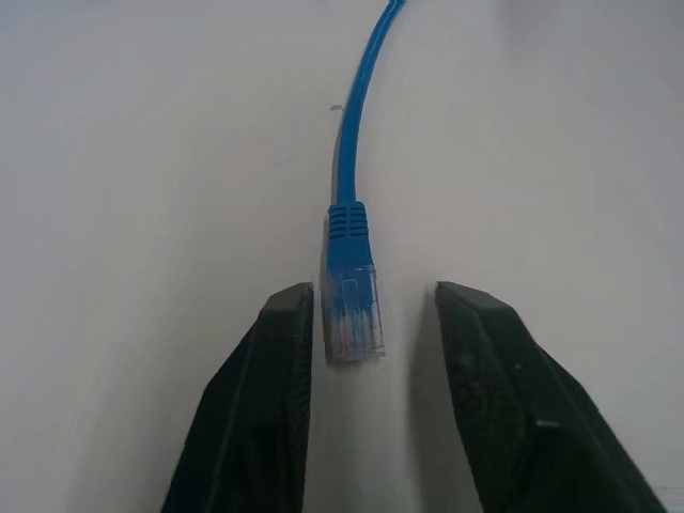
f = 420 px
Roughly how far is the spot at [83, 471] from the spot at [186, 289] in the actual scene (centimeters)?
4.3 centimeters
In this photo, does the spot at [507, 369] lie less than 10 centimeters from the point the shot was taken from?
yes
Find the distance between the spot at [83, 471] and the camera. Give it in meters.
0.085 meters
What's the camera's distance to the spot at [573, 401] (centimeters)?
6.2 centimeters
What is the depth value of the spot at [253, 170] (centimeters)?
12.1 centimeters
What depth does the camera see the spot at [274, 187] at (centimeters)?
11.8 centimeters
